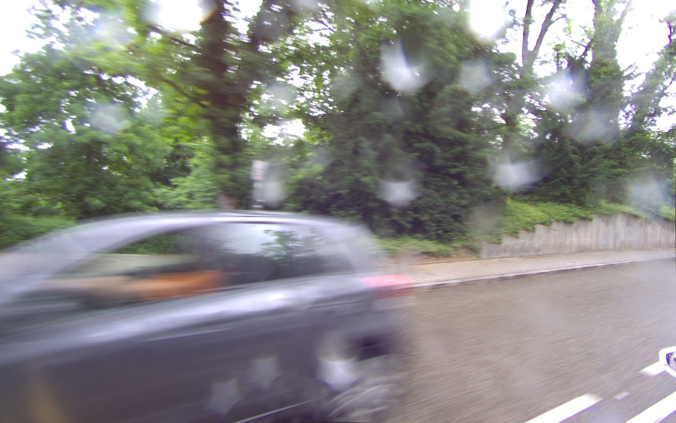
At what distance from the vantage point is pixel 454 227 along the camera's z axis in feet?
39.6

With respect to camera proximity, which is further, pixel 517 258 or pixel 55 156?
pixel 55 156

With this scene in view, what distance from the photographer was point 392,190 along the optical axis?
9735 mm

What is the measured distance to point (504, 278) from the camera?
8435 millimetres

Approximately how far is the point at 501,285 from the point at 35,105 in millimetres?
28206

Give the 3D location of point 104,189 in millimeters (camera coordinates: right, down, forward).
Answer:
(-14133, -1387, 20779)

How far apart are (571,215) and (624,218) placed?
17.2 feet

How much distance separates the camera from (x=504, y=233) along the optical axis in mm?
12313

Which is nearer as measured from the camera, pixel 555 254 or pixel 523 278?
pixel 523 278

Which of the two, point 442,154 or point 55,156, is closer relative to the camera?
point 442,154

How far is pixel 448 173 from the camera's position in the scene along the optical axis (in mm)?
11951

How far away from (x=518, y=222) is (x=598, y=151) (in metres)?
5.86

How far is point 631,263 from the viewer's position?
452 inches

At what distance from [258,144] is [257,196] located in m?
2.90

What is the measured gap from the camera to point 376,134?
10673mm

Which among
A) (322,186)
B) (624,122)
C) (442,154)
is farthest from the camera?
(624,122)

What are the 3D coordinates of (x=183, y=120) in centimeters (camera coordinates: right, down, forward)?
(-459, -263, 1010)

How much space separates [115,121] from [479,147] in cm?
1973

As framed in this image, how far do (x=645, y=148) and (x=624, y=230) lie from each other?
14.8ft

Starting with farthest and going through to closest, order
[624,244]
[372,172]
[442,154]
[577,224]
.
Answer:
[624,244]
[577,224]
[442,154]
[372,172]

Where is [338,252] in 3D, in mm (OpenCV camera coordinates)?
(-23, 390, 3631)

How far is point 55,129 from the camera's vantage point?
19067mm

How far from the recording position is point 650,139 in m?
18.6
